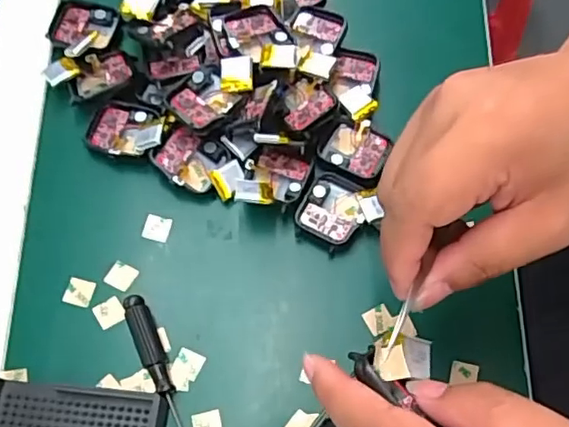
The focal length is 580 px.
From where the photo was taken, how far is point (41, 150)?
38.3 cm

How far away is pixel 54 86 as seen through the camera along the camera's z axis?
0.393 m

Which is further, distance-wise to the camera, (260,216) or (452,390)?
(260,216)

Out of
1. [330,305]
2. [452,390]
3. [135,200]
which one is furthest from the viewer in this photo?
[135,200]

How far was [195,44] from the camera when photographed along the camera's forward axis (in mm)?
386

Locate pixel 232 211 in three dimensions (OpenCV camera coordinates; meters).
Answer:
(-0.032, 0.001, 0.365)

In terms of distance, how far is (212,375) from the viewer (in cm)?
31.8

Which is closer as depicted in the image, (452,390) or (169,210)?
(452,390)

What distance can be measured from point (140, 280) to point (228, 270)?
5.2cm

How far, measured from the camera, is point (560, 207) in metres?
0.224

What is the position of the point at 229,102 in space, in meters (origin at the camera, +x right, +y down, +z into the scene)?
(-0.032, -0.062, 0.363)

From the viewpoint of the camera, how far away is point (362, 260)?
1.146 ft

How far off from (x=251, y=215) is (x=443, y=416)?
189 mm

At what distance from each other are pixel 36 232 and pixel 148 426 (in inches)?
5.52

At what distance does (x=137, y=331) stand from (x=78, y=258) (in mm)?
65

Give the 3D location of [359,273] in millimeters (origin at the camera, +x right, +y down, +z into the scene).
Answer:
(46, 38, 346)

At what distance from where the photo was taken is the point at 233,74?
37.1 centimetres

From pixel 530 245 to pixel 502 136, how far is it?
0.051 meters

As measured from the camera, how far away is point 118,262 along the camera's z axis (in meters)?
0.352

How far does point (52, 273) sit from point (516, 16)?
3.673 ft

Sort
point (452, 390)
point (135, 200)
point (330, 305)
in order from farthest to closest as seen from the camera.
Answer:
point (135, 200)
point (330, 305)
point (452, 390)

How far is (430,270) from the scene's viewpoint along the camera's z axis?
9.34 inches
